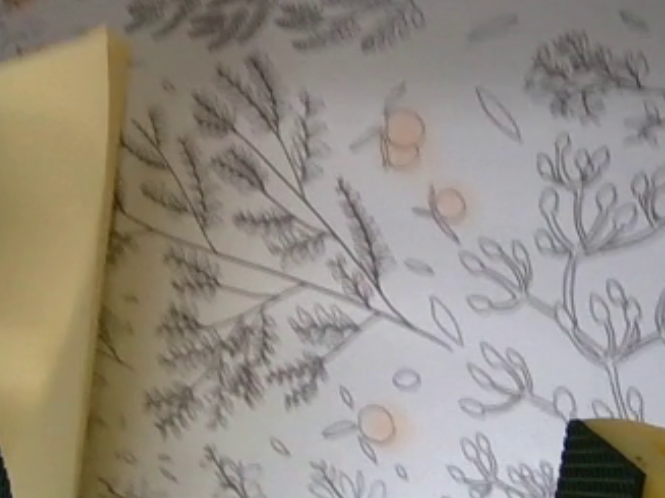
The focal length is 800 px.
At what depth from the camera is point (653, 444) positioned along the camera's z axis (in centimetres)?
8.7

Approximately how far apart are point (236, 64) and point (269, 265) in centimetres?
5.2

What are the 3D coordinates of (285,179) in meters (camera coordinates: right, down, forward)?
(-0.012, -0.017, 0.198)

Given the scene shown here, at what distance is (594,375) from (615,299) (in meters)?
0.02

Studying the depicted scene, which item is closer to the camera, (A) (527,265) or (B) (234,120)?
(A) (527,265)

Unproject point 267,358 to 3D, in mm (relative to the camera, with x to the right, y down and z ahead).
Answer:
(-17, 27, 205)

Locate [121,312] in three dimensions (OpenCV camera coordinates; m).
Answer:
(-0.060, 0.018, 0.225)

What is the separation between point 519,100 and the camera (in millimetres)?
171

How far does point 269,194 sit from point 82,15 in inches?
3.21

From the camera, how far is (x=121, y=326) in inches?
8.87

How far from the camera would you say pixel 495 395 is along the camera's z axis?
18.1 centimetres

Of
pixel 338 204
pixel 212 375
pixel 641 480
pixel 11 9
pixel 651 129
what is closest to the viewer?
pixel 641 480

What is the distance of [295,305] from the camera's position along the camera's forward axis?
0.20 metres

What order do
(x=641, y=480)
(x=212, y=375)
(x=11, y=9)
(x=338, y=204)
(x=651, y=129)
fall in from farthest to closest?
1. (x=11, y=9)
2. (x=212, y=375)
3. (x=338, y=204)
4. (x=651, y=129)
5. (x=641, y=480)

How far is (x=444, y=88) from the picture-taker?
178mm

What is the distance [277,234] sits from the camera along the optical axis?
200mm

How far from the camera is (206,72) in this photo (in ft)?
0.67

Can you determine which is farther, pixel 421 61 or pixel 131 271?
pixel 131 271

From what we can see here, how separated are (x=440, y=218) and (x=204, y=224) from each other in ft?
0.21

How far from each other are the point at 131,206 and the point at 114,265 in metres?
0.02

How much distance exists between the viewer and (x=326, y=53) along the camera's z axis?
0.19 meters

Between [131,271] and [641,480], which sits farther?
[131,271]

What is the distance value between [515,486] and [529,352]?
0.03 metres
